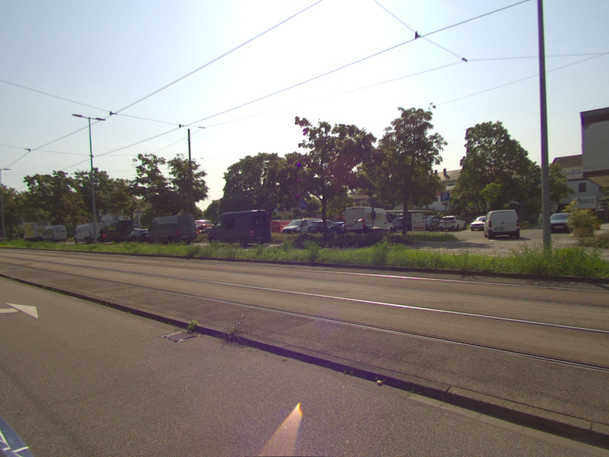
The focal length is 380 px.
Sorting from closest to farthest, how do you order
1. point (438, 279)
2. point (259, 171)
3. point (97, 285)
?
point (438, 279), point (97, 285), point (259, 171)

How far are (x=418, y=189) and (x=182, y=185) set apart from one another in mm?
23265

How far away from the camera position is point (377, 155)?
80.2 feet

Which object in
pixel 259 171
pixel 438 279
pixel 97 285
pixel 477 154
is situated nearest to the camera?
pixel 438 279

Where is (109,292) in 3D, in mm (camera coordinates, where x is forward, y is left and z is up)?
(9939, 5200, -1661)

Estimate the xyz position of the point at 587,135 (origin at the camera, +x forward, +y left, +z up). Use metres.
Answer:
(22.25, -16.13, 5.15)

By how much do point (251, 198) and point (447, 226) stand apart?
3741 centimetres

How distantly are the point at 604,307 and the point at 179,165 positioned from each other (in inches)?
1500

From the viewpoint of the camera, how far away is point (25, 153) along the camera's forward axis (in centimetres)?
1824

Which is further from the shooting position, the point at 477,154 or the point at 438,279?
the point at 477,154

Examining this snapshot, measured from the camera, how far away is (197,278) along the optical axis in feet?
39.3

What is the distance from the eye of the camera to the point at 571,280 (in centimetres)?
839

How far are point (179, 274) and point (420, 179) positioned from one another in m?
21.3

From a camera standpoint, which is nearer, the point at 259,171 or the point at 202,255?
the point at 202,255

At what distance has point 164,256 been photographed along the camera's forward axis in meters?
19.9

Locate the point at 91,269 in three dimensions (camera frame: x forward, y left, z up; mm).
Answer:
(16904, 9695, -1784)

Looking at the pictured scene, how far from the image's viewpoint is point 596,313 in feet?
19.3

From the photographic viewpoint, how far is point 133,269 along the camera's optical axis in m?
16.1

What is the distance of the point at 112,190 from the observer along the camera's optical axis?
44.8 metres

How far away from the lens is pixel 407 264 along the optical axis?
436 inches

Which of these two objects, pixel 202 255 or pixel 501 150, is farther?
pixel 501 150

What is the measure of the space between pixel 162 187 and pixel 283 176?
16.3m

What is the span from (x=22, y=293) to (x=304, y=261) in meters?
8.70
